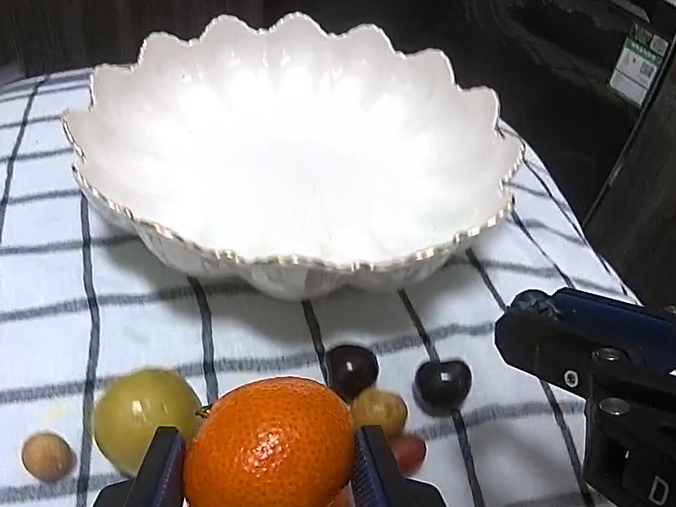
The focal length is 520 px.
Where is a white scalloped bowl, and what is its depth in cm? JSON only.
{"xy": [289, 157], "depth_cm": 36.2}
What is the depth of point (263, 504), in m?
0.10
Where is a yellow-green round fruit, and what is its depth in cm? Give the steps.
Location: (150, 399)
Opposite edges: (97, 445), (190, 386)
Size in the image = sqrt((190 - 97)^2 + (445 - 386)^2) = 110 px
Real size: about 4.6 cm
Distance = focal length * real size / size in the image = 520 * 4.6 / 110 = 21.7 cm
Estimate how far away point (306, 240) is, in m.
0.31
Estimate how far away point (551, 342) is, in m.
0.14
